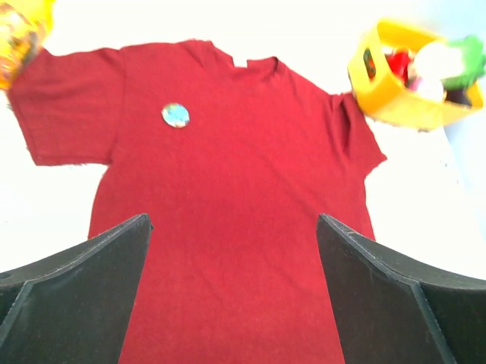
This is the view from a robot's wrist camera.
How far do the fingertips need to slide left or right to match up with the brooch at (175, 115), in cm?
10.9 cm left
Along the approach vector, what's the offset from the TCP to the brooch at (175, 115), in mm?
326 mm
